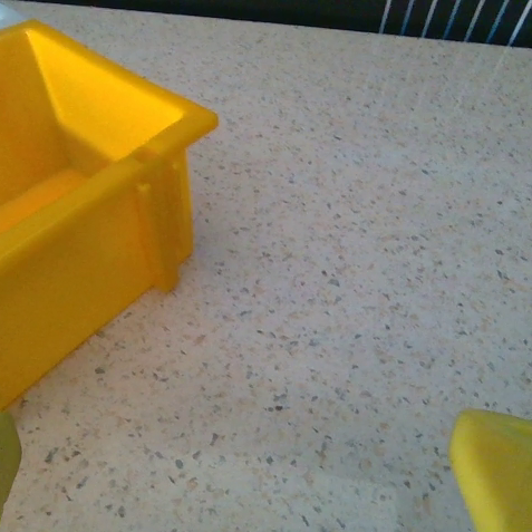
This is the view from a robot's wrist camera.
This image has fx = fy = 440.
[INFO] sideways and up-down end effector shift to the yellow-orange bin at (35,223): Left by 6 centimetres, up by 3 centimetres.
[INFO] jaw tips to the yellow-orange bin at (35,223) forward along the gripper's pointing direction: 5 centimetres.
